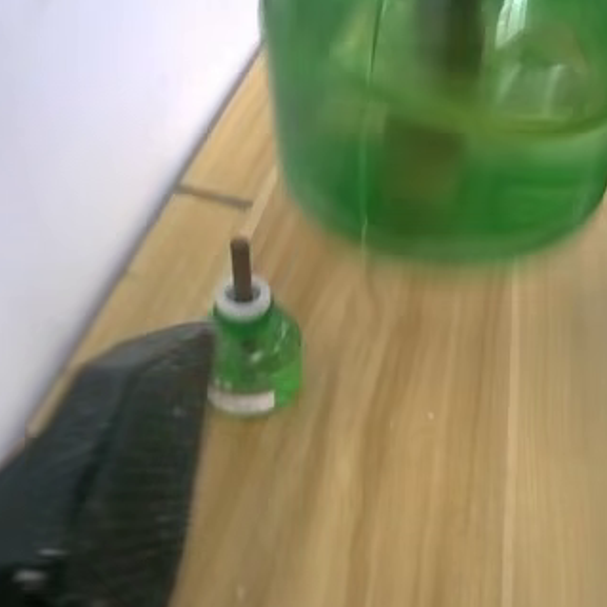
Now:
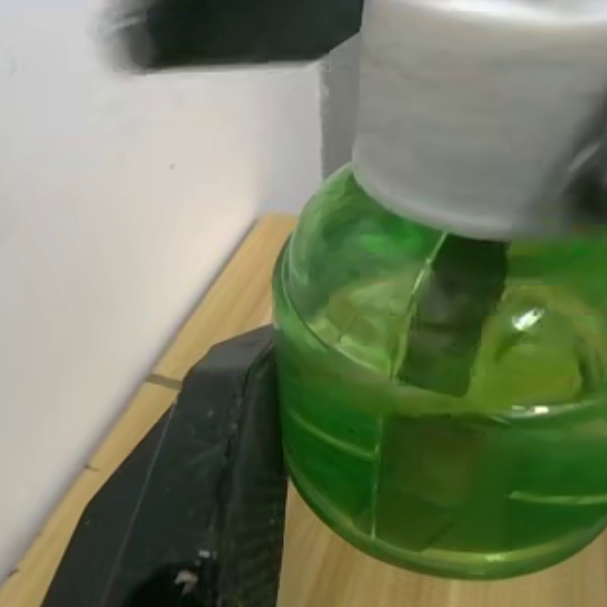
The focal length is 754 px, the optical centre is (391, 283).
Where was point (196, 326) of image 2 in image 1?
[222, 140]
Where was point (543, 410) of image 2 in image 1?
moved
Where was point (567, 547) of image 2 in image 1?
on the gripper
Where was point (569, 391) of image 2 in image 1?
moved
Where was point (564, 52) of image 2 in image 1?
out of view
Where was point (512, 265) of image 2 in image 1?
moved
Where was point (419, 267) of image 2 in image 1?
moved
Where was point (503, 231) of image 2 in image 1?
moved
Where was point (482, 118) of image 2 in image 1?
out of view
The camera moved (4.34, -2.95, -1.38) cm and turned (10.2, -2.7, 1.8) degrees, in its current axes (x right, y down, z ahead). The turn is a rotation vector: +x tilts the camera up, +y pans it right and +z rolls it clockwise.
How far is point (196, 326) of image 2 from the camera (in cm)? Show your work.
Same point in image 1: (222, 140)
Lens distortion: small
Without the rotation = (222, 140) rotated by (-10.2, 2.7, -1.8) degrees = (259, 281)
Disparity in x = 259 - 196 = 63 px
Pixels from centre = 259 - 391 = -132 px
Depth = (focal length * move right - pixels from centre * move ahead) / disparity = (754 * 4.34 - (-132) * (-1.38)) / 63 = (3272.36 - 182.16) / 63 = 3090.2 / 63 = 49.1 cm
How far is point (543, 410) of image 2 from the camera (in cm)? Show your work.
Same point in image 1: it moved, so can't triangulate
Depth by eye ~ 6.5 cm
